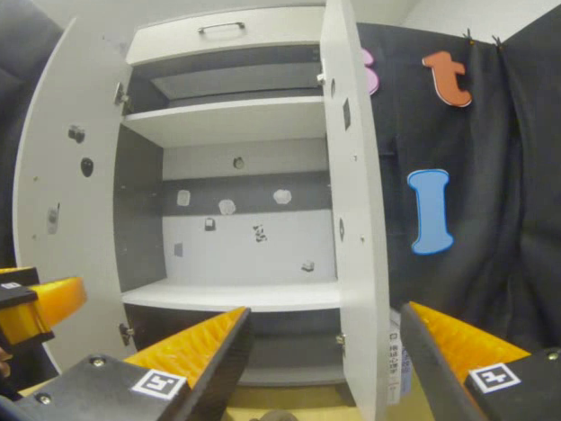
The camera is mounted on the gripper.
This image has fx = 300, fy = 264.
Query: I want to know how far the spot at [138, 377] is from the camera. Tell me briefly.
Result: About 0.075 m from the camera.
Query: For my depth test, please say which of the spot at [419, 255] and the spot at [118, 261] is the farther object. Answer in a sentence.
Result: The spot at [419, 255], it's more distant.
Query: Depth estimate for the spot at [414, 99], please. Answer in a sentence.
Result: The depth is 0.895 m.
